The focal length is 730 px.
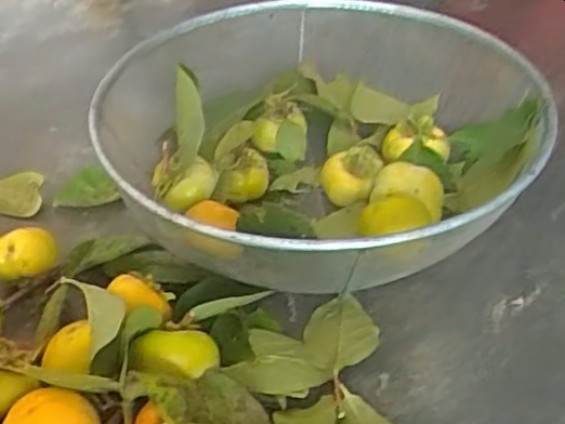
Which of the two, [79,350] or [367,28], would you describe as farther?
[367,28]

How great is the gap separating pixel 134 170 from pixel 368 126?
0.268 metres

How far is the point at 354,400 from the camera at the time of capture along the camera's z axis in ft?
1.869

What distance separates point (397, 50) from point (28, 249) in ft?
1.693

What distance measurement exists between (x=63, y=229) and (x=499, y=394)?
469mm

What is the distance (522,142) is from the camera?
2.368 feet

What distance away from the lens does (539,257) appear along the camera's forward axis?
0.731 m

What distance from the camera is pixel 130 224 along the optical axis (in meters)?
0.780

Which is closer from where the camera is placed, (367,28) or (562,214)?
(562,214)

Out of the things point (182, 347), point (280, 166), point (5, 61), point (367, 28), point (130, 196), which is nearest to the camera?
point (182, 347)

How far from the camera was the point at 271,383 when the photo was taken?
582 millimetres

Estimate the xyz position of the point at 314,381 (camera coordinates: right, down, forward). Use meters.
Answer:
(0.026, 0.138, 0.594)

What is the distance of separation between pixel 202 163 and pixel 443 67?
334mm

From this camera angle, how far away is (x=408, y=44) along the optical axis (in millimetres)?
915

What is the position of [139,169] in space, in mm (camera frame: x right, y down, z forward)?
(-156, -46, 785)

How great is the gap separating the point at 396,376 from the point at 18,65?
823mm

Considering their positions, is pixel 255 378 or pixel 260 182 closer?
pixel 255 378

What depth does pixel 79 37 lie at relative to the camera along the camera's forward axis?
1176 mm

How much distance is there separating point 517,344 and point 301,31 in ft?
1.565

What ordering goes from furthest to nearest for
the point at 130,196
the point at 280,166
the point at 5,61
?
the point at 5,61 > the point at 280,166 > the point at 130,196

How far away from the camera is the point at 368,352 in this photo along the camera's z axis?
603mm

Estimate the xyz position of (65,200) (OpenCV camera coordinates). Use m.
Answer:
(-0.242, -0.013, 0.801)

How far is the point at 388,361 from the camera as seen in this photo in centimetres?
62.6
